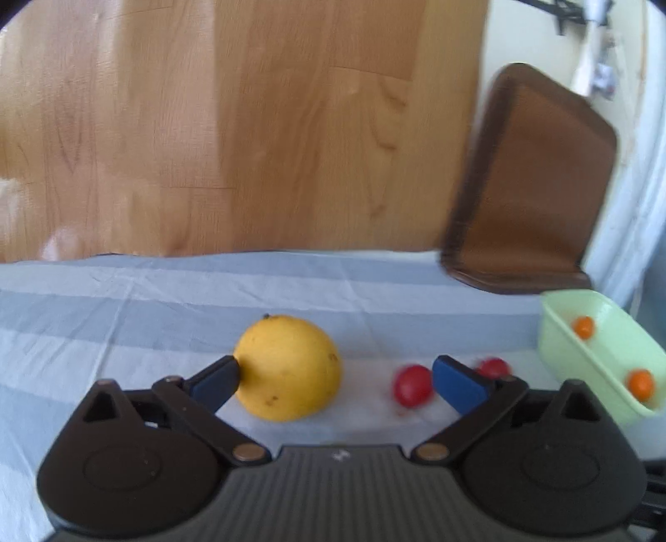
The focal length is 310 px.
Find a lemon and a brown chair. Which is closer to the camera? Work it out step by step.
Lemon: pixel (288, 367), depth ≈ 14.4 cm
Brown chair: pixel (529, 179), depth ≈ 36.5 cm
Compare the depths: 14.4 < 36.5
Closer to the camera: lemon
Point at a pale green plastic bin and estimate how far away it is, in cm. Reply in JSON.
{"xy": [558, 338], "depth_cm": 23.3}
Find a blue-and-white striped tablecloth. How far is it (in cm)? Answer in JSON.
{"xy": [125, 300], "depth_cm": 23.3}
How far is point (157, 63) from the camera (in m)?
0.216
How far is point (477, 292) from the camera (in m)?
0.350
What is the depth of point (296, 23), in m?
0.228
